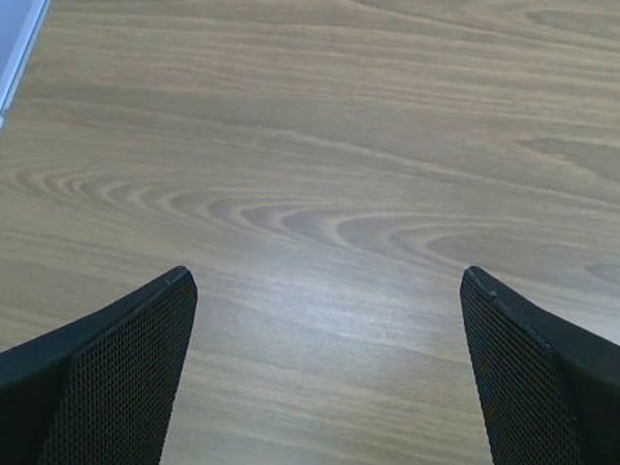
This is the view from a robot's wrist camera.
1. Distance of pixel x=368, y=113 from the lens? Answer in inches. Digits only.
14.1
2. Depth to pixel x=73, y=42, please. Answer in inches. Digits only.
16.1
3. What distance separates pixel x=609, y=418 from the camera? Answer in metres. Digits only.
0.066
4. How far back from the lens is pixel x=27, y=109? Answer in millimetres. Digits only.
403
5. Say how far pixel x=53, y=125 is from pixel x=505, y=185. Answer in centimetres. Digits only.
31.4
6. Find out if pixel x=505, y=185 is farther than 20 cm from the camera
Yep.
